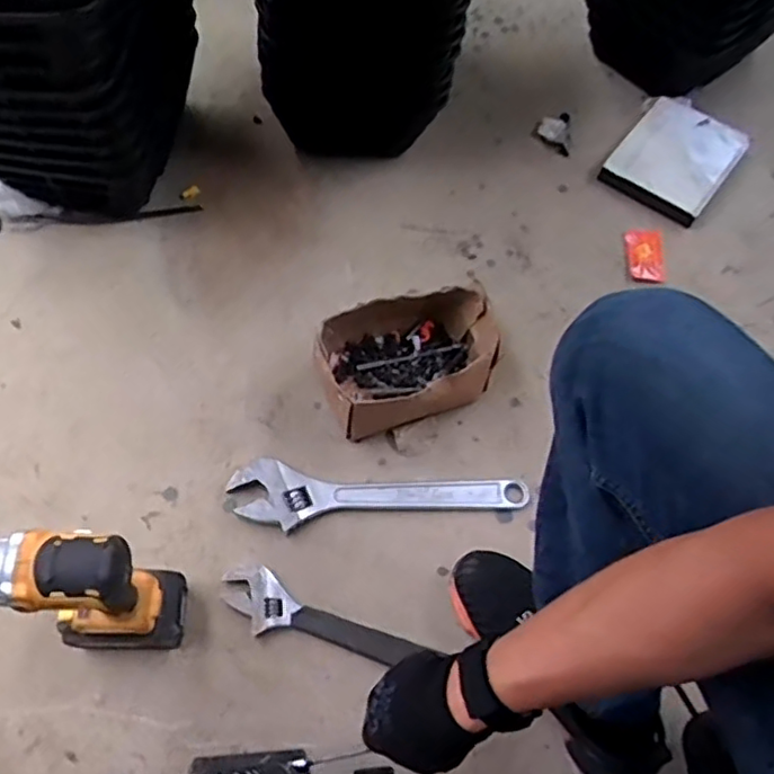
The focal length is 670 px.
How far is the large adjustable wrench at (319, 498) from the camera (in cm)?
80.5
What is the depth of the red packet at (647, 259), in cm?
98.1
